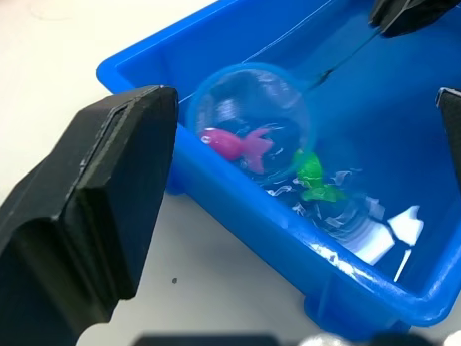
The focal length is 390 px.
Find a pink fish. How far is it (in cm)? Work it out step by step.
Pixel: (233, 147)
Opposite edges: (204, 130), (265, 152)
Span in the image = sqrt((265 - 204)**2 + (152 - 130)**2) = 65 px
Actual span ~ 3.7 cm
Distance = focal length * actual span / span in the image = 390 * 3.7 / 65 = 22.2 cm
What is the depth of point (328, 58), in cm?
30.0
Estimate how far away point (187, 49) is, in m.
0.227
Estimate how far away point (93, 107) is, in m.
0.074
